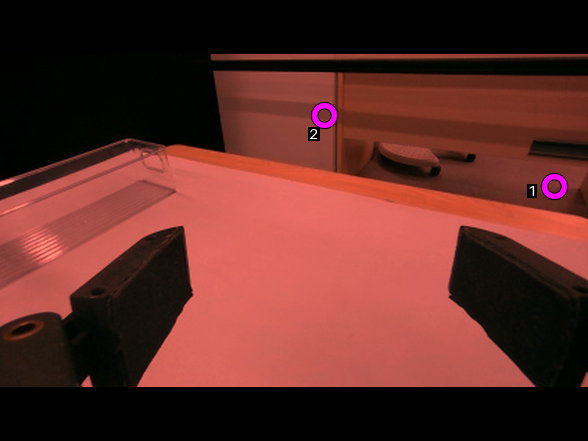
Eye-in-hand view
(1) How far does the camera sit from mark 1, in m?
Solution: 1.64 metres
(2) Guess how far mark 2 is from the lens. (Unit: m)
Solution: 1.51 metres
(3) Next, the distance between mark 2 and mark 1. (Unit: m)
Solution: 1.33 metres
